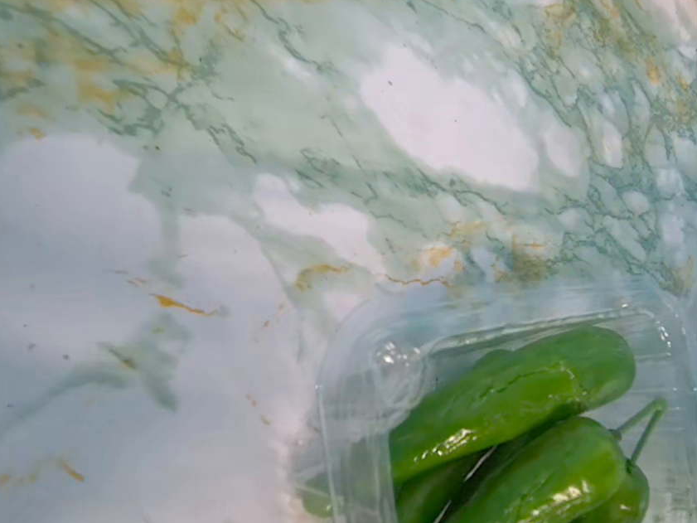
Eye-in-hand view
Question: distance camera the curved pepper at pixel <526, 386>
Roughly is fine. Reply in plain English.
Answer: In this image, the depth of the curved pepper at pixel <526, 386> is roughly 6 in.

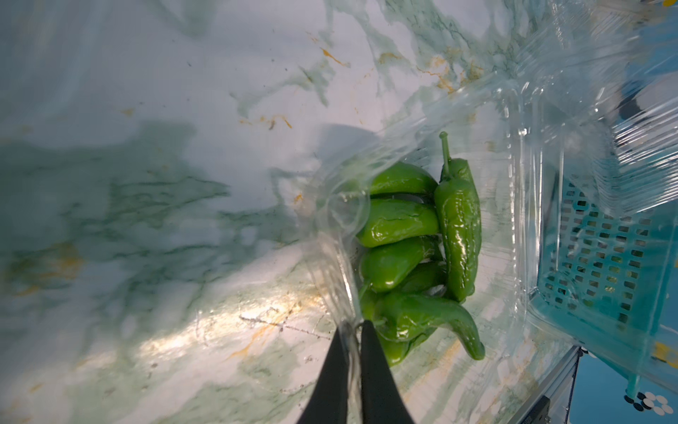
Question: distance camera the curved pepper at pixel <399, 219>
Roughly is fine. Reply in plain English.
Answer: In this image, the depth of the curved pepper at pixel <399, 219> is roughly 5 in.

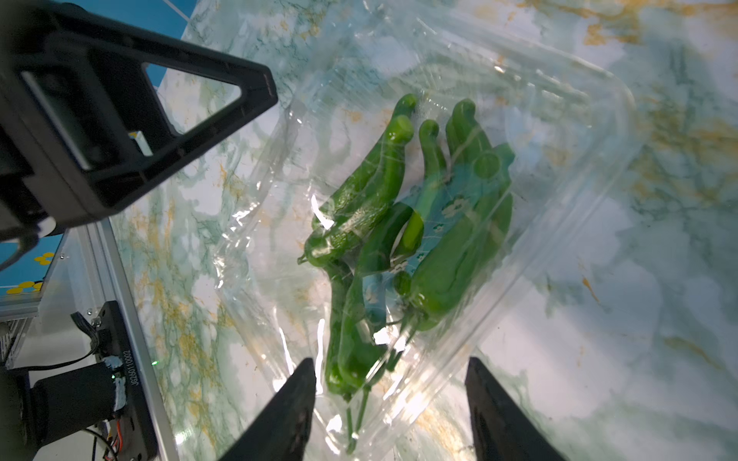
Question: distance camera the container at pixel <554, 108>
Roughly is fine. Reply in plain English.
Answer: In this image, the depth of the container at pixel <554, 108> is roughly 5 in.

